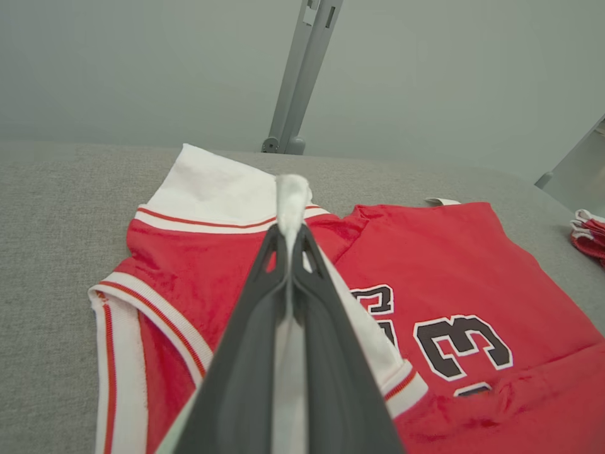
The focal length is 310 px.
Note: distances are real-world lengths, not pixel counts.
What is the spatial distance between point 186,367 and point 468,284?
24.5 cm

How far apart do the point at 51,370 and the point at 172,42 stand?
507 mm

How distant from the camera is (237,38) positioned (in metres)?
0.506

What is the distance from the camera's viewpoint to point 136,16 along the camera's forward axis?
1.414ft

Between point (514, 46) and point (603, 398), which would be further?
point (514, 46)

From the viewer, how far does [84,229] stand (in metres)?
0.205

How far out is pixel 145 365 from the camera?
158mm

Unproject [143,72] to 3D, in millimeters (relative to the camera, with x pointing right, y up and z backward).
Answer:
(-270, 263, -488)

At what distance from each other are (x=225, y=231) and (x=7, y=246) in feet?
0.468

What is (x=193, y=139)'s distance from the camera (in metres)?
0.605

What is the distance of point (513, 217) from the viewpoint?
1.431 ft

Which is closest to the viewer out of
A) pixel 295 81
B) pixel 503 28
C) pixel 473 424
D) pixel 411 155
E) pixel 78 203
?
pixel 473 424

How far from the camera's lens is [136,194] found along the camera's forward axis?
0.811 feet

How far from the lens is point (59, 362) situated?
0.480 feet

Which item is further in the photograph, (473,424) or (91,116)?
(91,116)

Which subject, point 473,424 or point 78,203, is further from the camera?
point 78,203

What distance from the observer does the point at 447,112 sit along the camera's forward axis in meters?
0.794

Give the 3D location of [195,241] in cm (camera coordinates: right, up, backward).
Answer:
(-7.8, -1.1, -21.9)

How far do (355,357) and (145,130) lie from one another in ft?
2.037

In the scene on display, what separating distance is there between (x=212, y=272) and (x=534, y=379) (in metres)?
0.231

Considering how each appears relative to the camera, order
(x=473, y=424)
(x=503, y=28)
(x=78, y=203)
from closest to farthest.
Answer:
(x=473, y=424) → (x=78, y=203) → (x=503, y=28)

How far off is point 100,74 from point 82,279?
1.477 feet

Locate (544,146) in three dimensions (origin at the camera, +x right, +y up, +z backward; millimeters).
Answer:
(769, 256, -1009)
